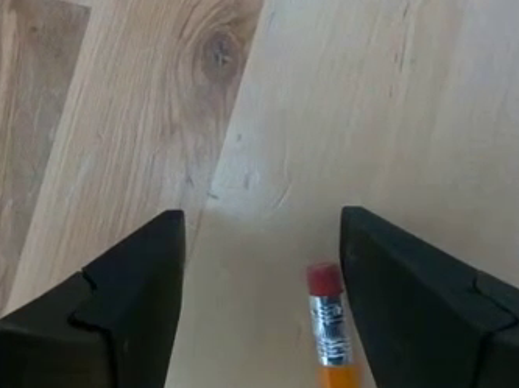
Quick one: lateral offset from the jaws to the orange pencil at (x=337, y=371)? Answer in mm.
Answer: 16 millimetres right.
